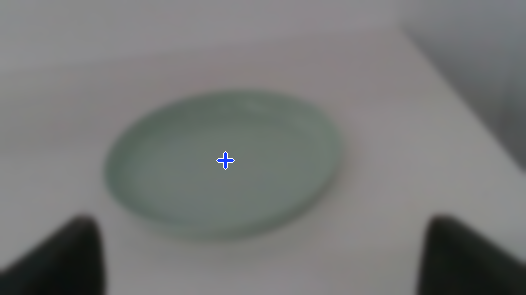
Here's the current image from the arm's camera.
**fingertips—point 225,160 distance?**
12.3 inches

